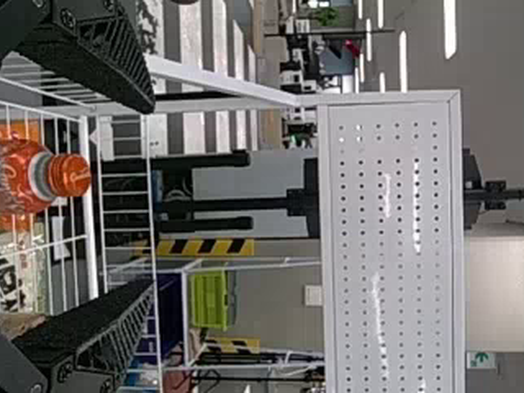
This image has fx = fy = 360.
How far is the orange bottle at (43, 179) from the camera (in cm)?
31.8
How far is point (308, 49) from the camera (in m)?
8.25
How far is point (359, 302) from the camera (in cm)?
49.6
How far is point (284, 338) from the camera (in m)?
2.22
